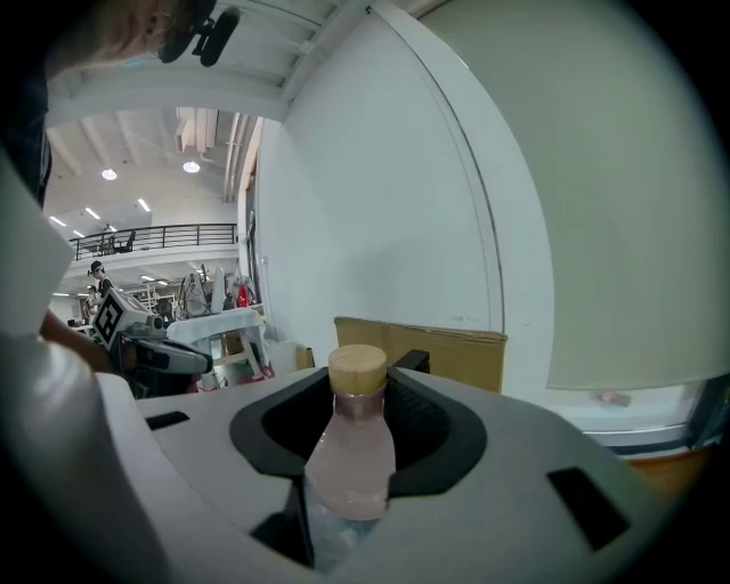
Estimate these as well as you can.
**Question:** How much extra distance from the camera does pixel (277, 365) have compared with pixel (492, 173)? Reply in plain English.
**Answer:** Depth difference is 83.8 centimeters.

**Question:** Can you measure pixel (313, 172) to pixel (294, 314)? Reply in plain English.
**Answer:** That's roughly 91.1 centimeters.

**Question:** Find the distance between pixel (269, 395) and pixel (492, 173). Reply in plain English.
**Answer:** That's roughly 44.2 centimeters.

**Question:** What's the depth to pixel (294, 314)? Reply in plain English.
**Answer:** Maybe 116.8 centimeters.

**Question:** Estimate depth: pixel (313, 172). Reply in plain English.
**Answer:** 80.1 centimeters from the camera.

